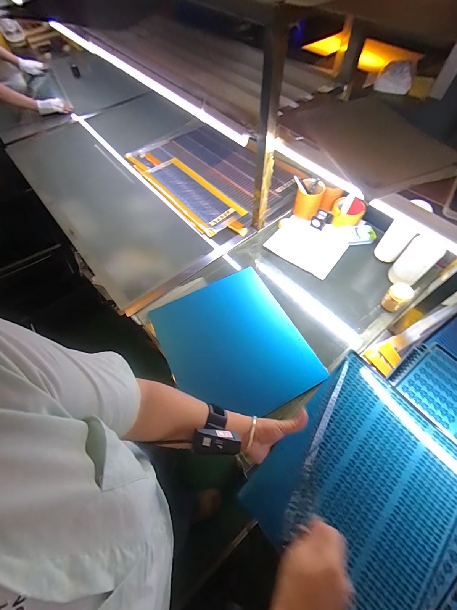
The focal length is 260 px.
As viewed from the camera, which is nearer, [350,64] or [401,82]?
[350,64]

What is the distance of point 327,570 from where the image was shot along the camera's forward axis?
1.062 feet

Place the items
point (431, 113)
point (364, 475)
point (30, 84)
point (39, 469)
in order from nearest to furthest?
point (39, 469)
point (364, 475)
point (431, 113)
point (30, 84)

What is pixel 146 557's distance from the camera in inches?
9.43

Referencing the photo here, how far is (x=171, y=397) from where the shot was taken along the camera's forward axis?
409mm

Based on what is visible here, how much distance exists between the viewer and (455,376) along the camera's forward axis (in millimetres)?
610

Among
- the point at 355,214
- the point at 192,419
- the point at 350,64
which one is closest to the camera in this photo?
the point at 192,419

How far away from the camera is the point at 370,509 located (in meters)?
0.471

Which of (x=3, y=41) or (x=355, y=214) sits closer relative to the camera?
(x=355, y=214)

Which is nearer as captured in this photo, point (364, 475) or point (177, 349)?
point (364, 475)

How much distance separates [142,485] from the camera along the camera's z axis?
0.264 meters

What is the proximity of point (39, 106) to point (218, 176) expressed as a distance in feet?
2.906

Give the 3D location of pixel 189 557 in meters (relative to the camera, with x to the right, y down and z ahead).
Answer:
(-0.152, 0.985, 1.020)

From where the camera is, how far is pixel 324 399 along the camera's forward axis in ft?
1.747

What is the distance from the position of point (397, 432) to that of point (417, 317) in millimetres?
262

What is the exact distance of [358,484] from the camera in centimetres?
48.4

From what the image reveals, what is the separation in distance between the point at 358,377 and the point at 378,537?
10.74 inches

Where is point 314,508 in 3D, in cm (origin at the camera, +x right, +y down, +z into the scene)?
(15.2, 35.9, 46.1)

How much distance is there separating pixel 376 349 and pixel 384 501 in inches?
12.62

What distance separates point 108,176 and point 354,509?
4.858 feet

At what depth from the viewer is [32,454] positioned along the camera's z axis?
186 millimetres

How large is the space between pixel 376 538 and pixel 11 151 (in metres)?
1.627

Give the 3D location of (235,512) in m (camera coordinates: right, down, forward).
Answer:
(0.031, 0.864, 1.093)
